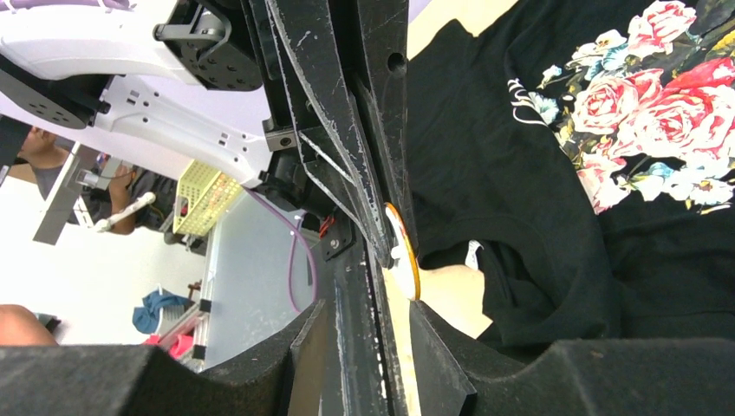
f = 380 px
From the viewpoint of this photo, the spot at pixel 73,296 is 222.0 cm away.
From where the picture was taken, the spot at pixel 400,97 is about 15.4 cm away.
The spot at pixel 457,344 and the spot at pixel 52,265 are 289.7 cm apart.
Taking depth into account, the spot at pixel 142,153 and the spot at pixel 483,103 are 102.7 cm apart.
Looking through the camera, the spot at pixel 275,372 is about 7.0 cm away.
